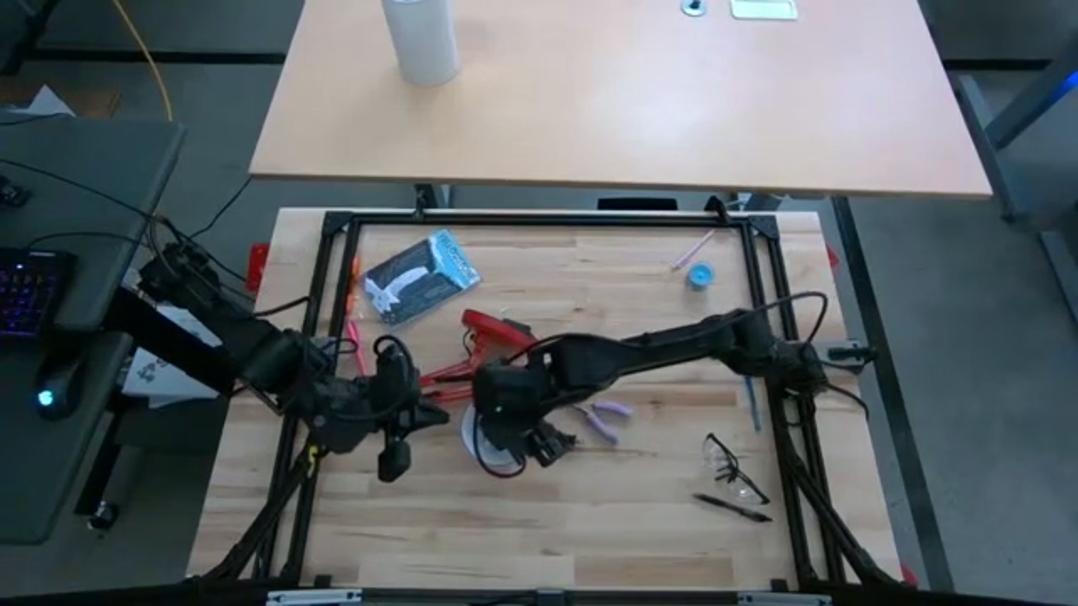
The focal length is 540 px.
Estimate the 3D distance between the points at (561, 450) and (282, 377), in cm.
39.4
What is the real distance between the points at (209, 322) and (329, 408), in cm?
19.2
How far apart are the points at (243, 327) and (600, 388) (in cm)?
42.6
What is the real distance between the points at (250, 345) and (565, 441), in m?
0.441
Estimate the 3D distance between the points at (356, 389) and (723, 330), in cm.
46.0
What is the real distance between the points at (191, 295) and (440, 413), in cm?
33.9
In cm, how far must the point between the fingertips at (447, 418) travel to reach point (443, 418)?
1.3
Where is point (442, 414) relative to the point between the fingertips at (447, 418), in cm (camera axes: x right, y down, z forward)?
-0.5, -0.7, -1.1
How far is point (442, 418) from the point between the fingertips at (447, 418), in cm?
1.6
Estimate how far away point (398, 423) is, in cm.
68.3
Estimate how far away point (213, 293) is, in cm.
63.4
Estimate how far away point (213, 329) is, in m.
0.616
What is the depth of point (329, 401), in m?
0.562
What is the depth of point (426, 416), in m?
0.726
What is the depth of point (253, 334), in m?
0.608
